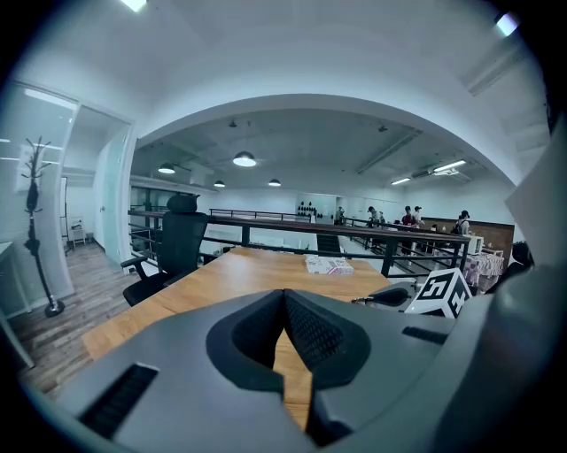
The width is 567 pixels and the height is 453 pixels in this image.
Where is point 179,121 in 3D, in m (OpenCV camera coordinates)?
(-1.400, -1.387, 1.231)

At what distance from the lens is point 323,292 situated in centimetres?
53.2

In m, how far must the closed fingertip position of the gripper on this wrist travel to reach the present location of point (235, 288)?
0.498

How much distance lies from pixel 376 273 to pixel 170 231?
1692mm

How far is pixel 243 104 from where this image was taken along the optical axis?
3.696 ft

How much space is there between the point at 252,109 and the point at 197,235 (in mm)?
1463

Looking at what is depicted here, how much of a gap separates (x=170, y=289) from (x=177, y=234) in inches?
32.72

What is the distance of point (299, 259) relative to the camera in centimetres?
90.1

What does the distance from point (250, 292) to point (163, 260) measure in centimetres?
118.6

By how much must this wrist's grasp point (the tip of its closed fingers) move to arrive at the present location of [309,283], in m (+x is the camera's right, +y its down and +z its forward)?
(0.110, 0.223, 0.493)

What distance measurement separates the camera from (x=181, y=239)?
3.356 feet

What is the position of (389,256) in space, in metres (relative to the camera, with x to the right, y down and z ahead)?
(0.949, 0.278, 1.023)

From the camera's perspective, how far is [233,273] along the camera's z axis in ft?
2.076

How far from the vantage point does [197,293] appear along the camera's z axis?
0.431 m

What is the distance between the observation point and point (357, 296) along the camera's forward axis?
0.495 m

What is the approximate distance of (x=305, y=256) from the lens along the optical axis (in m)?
0.981

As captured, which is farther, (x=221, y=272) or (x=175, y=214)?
(x=175, y=214)

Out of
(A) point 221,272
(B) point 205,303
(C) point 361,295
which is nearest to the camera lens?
(B) point 205,303

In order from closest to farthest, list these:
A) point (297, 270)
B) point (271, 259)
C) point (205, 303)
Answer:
point (205, 303) → point (297, 270) → point (271, 259)

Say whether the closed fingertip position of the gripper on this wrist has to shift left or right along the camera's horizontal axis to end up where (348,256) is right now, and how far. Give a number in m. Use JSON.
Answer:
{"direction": "right", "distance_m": 0.547}

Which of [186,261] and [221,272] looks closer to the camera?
[221,272]

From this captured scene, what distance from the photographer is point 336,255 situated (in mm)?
1128

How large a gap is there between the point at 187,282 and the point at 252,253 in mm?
515

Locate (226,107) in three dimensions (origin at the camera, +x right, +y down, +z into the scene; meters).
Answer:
(-0.657, -1.333, 1.143)

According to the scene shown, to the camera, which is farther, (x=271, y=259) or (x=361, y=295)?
(x=271, y=259)

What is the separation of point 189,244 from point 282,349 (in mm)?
1125

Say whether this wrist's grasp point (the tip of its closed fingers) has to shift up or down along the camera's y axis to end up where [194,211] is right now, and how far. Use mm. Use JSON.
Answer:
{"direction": "up", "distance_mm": 183}
